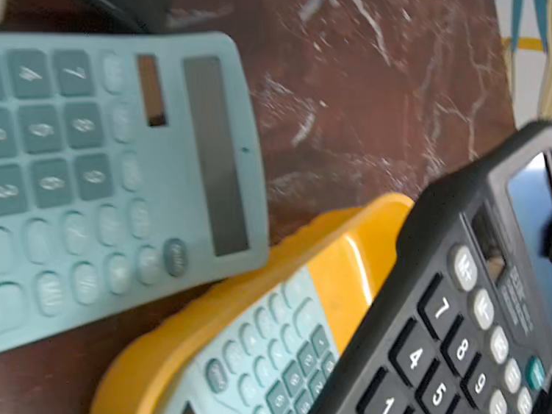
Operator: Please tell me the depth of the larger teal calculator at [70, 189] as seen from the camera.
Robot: 23.1 centimeters.
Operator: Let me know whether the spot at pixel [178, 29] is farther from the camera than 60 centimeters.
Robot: No.
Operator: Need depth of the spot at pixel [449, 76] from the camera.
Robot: 50.8 centimeters.
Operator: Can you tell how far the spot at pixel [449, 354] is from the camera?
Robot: 15.9 centimeters.
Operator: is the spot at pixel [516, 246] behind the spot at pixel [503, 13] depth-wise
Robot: No.
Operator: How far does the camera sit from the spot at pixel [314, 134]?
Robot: 36.6 centimeters.
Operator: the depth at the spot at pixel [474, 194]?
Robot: 16.2 centimeters.
